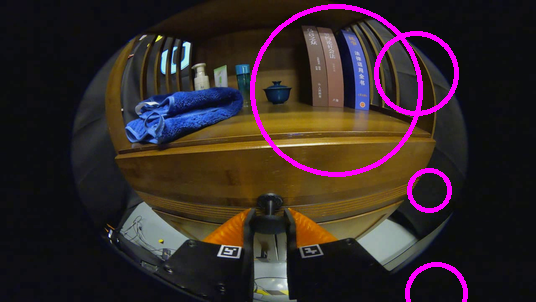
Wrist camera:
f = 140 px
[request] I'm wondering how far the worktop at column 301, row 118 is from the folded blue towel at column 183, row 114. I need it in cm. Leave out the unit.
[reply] 14.8
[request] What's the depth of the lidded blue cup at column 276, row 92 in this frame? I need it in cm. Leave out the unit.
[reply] 29.5
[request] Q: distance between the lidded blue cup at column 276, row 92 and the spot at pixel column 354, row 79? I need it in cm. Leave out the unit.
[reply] 18.9
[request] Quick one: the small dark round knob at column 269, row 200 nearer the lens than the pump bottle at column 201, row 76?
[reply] Yes.
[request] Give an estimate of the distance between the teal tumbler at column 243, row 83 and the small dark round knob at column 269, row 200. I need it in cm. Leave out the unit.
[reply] 33.1
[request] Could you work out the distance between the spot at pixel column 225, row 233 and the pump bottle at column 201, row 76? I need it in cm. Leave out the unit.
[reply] 41.4
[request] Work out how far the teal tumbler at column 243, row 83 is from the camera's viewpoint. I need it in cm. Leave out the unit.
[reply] 30.6
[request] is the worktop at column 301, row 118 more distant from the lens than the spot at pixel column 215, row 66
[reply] No.
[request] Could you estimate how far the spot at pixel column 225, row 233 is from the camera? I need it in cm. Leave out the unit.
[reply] 8.4
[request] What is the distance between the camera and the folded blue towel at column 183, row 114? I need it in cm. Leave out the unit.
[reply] 14.1
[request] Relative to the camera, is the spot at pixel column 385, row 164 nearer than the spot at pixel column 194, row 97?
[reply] Yes.
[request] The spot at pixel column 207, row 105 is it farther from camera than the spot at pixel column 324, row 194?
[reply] Yes.
